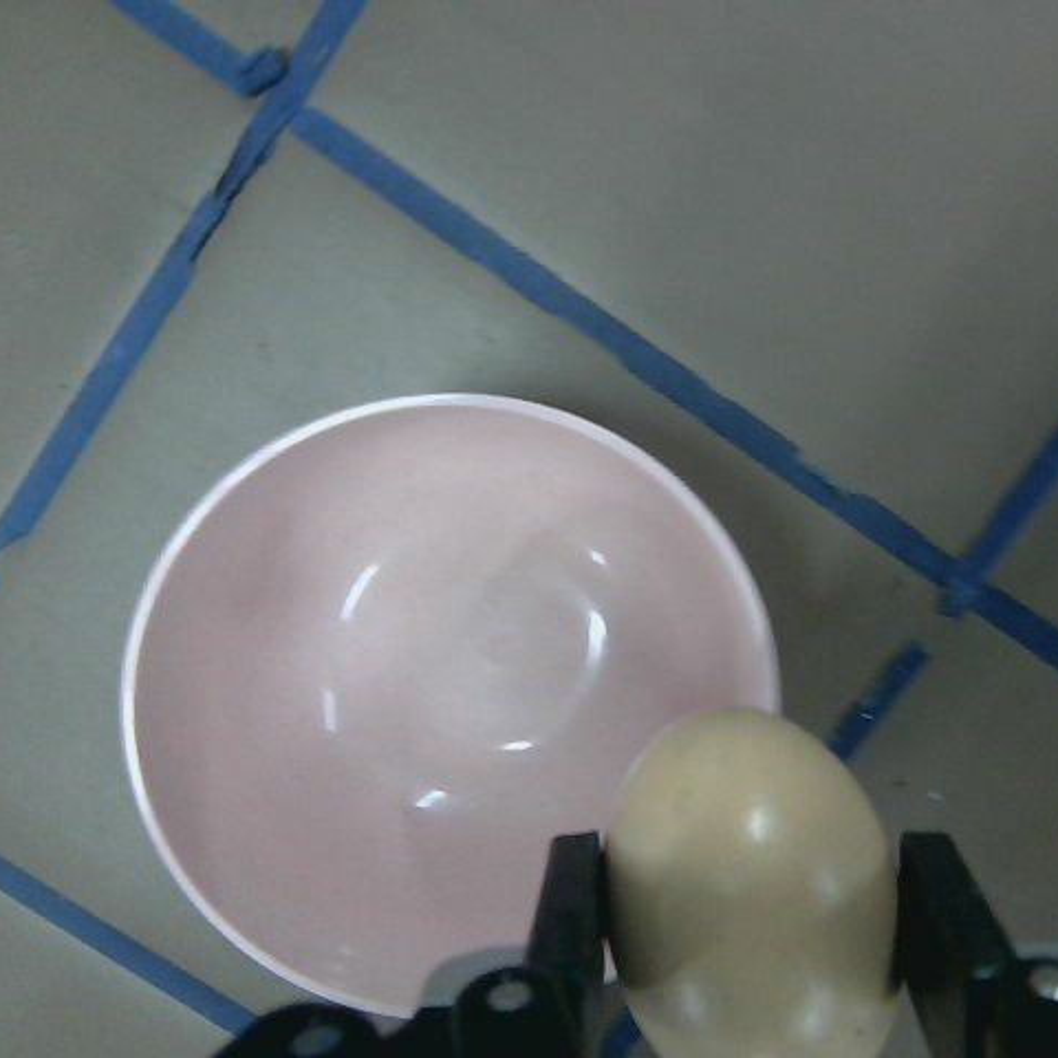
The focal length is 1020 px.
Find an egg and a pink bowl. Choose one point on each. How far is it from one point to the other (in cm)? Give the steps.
Egg: pixel (748, 858), depth ≈ 14.8 cm
Pink bowl: pixel (415, 638), depth ≈ 30.6 cm
Offset in the image plane ≈ 8.9 cm
Depth offset = 30.6 − 14.8 = 15.8 cm
Distance = √(offset in the image plane² + depth offset²) = √(8.9² + 15.8²) = 18.1 cm
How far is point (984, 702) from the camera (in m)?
0.319
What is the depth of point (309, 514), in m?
0.276
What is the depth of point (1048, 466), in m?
0.310
